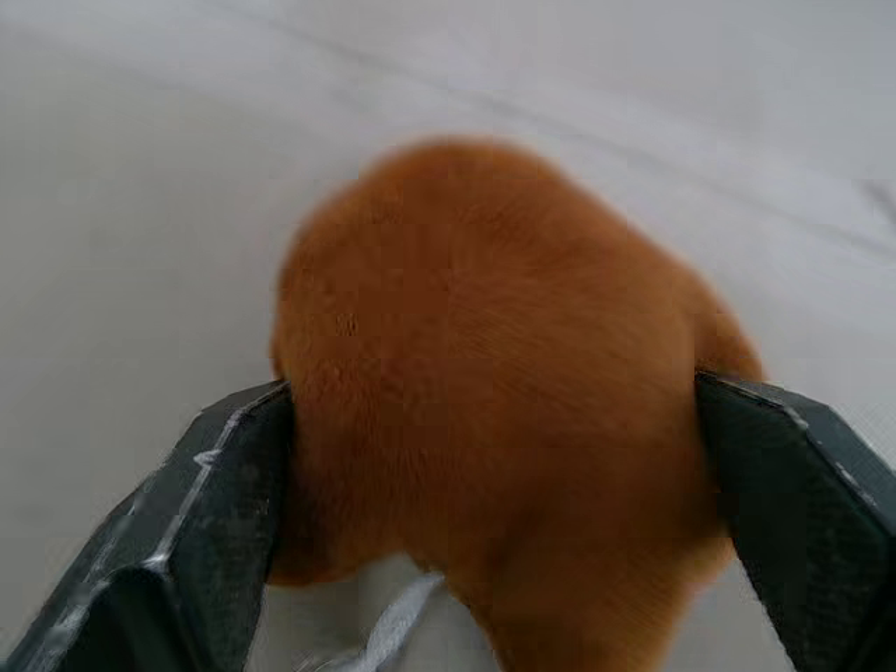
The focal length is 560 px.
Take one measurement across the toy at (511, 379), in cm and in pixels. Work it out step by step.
True size ≈ 7.9 cm
Opposite edges: (467, 607), (553, 167)
Size in the image = √((553 - 467)² + (607 - 167)²) = 448 px
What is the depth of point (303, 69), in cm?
17.2
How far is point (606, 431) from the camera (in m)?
0.08
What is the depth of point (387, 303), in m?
0.09
